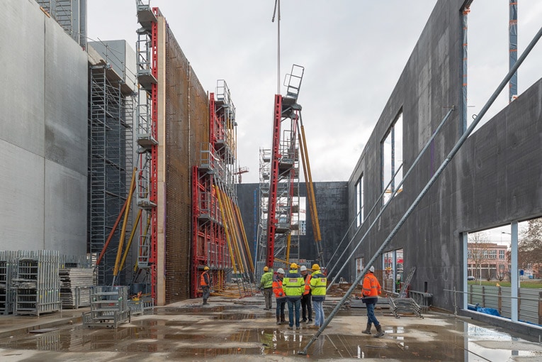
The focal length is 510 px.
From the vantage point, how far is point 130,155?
32906mm

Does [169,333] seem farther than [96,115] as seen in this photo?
No

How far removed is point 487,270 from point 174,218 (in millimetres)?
13931

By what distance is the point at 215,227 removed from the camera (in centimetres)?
3366

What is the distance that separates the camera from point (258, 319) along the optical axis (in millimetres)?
16609

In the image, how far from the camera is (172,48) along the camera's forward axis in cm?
2438

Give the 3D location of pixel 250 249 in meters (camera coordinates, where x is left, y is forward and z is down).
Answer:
(2.01, 49.53, 6.70)

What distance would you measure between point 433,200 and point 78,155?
59.1 ft

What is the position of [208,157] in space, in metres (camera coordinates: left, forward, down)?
(3.67, 29.72, -1.35)

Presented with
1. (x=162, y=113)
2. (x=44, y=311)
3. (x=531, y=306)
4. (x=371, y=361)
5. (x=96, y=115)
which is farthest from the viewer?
(x=96, y=115)

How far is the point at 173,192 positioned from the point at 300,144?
36.0ft

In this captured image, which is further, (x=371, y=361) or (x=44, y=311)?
(x=44, y=311)

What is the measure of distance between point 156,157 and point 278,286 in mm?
10081

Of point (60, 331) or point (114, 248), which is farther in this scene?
point (114, 248)

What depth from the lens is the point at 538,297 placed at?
12.0 m

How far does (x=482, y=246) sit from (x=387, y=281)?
50.9ft

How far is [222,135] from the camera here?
37.0 meters

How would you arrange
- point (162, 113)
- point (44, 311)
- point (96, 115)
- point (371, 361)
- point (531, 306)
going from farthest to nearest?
point (96, 115), point (162, 113), point (44, 311), point (531, 306), point (371, 361)

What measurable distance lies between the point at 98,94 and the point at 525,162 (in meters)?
25.2

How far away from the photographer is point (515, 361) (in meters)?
9.42

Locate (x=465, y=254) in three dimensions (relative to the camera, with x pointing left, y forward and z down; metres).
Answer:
(-6.51, 16.89, 2.45)

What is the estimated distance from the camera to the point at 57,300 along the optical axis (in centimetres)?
1864

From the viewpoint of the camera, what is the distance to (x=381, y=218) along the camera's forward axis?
3228 centimetres
